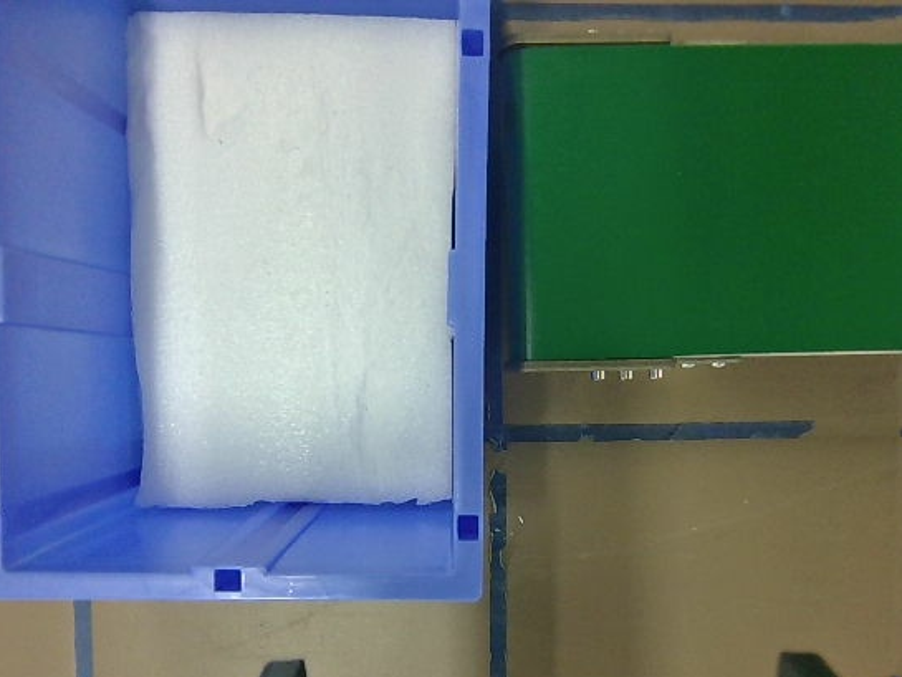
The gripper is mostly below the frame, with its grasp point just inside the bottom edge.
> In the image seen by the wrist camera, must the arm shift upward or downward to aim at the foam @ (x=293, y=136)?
up
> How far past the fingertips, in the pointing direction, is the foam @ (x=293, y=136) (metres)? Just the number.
0.262
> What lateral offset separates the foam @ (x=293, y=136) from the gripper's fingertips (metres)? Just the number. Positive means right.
-0.110
